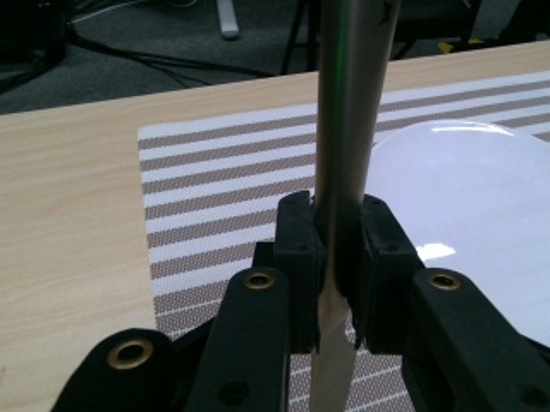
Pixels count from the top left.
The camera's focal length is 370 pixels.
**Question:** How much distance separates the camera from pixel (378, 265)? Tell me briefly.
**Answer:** Somewhere near 0.076 metres.

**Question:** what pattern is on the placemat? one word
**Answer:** Striped

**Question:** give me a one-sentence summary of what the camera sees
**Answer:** A black gripper holds a metallic, rod-like object upright over a wooden table with a placemat and a white plate on it.

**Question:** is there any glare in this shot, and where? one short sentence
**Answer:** Yes, there are bright reflections on the white plate.

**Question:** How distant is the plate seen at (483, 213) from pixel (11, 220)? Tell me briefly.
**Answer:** Just about 0.322 metres.

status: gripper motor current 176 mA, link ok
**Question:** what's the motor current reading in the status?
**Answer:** 176 mA

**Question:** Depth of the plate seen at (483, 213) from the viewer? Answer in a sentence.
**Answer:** The camera is 0.252 metres from the plate seen at (483, 213).

